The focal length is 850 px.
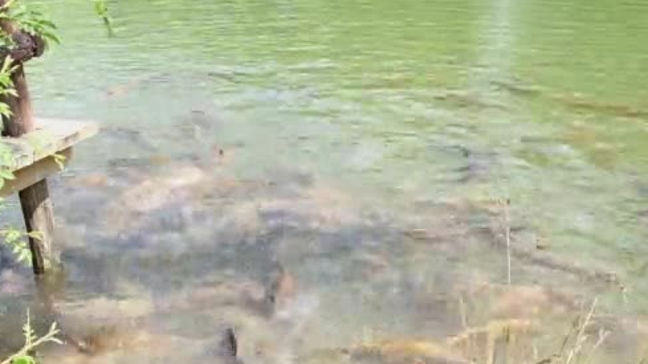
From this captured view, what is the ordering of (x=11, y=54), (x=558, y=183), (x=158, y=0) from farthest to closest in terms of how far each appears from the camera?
(x=158, y=0) > (x=558, y=183) > (x=11, y=54)

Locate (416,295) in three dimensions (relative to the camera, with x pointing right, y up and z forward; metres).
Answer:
(0.42, -0.52, 3.87)

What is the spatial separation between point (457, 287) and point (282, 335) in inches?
34.1

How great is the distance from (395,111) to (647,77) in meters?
2.44

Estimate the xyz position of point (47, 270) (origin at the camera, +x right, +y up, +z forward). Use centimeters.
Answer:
(-131, -42, 408)

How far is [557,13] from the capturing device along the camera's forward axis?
10061 mm

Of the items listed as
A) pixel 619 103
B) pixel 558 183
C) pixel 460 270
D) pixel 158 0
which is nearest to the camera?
pixel 460 270

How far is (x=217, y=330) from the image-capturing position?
363 cm

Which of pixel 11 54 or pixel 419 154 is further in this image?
pixel 419 154

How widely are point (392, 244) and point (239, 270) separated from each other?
2.64 feet

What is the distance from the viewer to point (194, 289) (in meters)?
3.97

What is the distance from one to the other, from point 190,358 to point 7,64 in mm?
1507

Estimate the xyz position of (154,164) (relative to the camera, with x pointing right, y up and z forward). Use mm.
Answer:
(-1093, 111, 5534)

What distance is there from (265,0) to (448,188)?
22.4ft

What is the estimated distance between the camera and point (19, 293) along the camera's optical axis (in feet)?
12.8

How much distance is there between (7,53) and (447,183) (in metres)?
2.68

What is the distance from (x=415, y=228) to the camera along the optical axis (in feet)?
14.9

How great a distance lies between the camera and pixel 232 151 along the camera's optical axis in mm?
5743

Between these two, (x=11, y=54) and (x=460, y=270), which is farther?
(x=460, y=270)

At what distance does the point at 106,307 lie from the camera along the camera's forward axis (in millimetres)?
3812

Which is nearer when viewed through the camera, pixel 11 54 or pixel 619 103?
pixel 11 54

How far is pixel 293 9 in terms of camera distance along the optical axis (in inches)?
417

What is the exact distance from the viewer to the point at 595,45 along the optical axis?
8.61 metres
